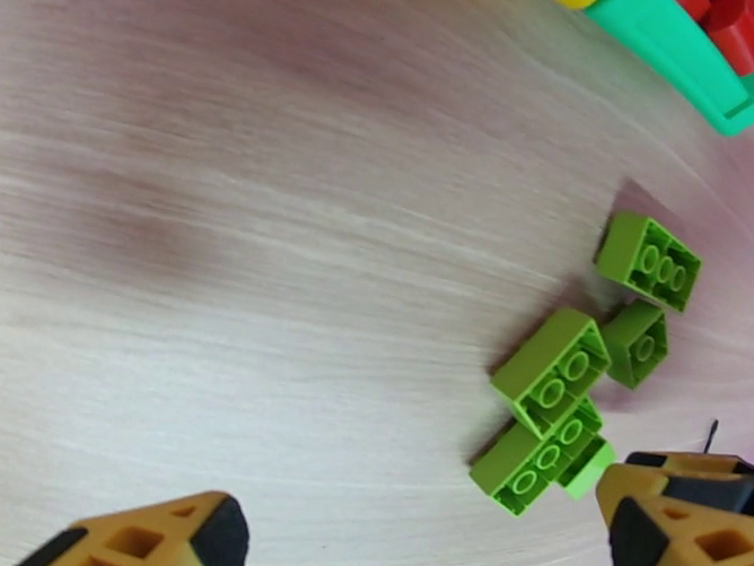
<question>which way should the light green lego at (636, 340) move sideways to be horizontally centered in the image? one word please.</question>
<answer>left</answer>
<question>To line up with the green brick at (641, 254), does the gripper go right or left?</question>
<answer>right</answer>
